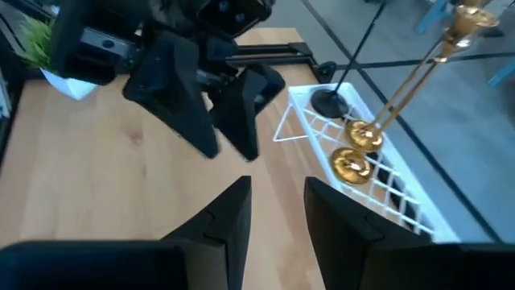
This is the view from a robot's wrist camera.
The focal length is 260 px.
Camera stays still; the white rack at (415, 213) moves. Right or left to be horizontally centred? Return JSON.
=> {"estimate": "left"}
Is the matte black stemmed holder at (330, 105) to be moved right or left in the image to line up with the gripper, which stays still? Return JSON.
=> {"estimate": "left"}
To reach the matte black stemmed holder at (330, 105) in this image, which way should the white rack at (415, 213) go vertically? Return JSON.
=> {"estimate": "up"}
